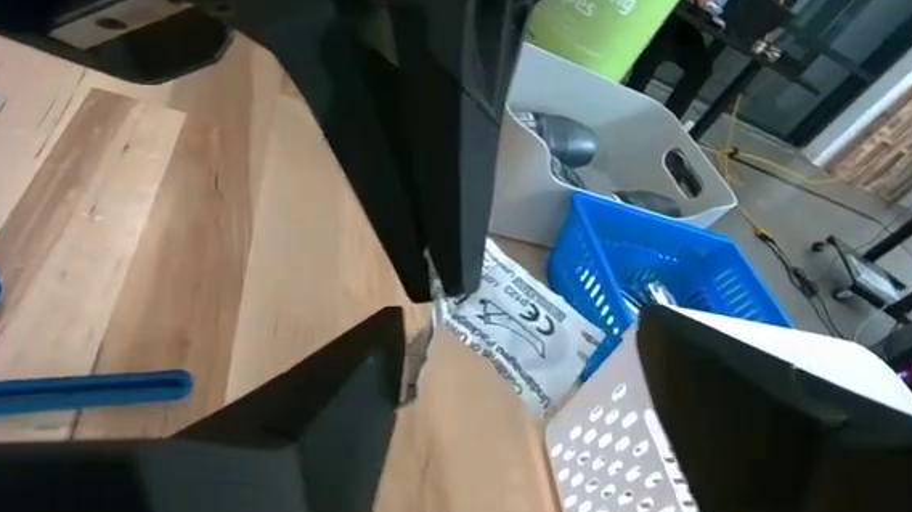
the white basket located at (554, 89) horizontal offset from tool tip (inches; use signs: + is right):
1.9
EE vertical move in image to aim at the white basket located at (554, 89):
up
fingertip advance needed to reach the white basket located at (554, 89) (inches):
13.3
